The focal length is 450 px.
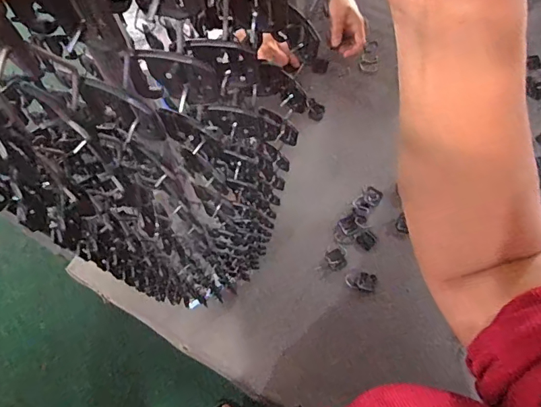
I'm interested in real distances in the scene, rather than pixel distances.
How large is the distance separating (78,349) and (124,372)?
0.530ft

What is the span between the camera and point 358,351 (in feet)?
2.463

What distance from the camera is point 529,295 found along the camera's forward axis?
25.0cm

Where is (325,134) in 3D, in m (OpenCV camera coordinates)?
(0.097, -0.122, 0.796)

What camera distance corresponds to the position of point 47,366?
135.6 centimetres

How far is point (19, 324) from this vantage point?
4.512 ft

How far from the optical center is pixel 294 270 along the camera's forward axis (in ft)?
2.619

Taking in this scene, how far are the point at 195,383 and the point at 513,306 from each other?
4.032 ft

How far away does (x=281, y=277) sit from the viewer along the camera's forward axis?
796 mm

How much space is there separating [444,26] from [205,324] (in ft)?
2.156

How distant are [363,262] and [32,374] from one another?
1114mm

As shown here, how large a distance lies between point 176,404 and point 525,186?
1286mm

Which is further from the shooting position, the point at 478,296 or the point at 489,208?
the point at 478,296

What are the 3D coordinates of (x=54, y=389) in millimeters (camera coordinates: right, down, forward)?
(-637, 547, 1329)

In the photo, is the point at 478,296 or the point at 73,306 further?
the point at 73,306

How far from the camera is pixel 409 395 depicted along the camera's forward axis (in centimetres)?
26.9

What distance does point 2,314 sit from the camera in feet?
4.550

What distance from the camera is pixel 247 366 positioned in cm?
74.0

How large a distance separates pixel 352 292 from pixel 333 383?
15.2cm

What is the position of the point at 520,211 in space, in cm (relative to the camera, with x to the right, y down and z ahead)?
(14.4, 0.5, 25.9)

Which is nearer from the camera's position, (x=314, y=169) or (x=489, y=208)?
(x=489, y=208)

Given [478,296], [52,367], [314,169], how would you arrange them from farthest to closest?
1. [52,367]
2. [314,169]
3. [478,296]

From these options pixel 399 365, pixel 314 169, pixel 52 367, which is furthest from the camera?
pixel 52 367
